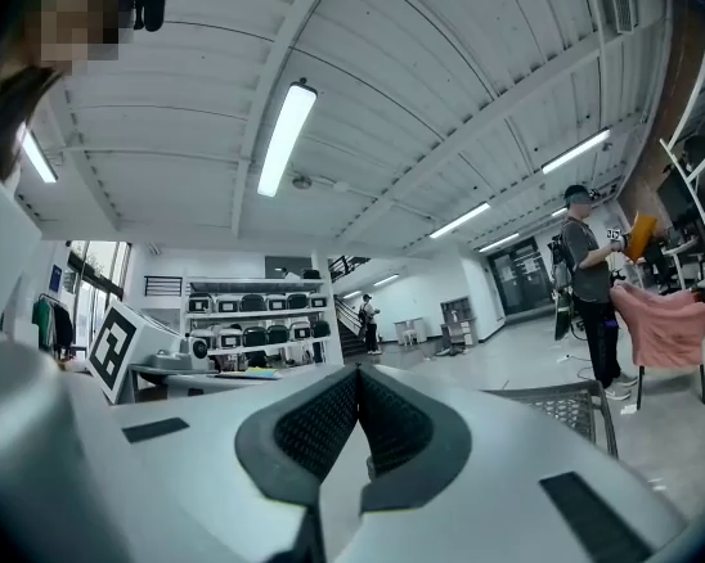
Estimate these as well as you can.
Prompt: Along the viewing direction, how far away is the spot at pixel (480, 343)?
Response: 432cm

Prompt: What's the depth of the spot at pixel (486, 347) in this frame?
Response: 382cm

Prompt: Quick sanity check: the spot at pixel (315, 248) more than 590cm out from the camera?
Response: nope

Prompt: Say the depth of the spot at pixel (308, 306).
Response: 282cm

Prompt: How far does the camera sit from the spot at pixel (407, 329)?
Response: 516cm

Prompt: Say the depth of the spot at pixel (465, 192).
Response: 294cm

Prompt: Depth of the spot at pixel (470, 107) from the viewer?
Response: 141cm

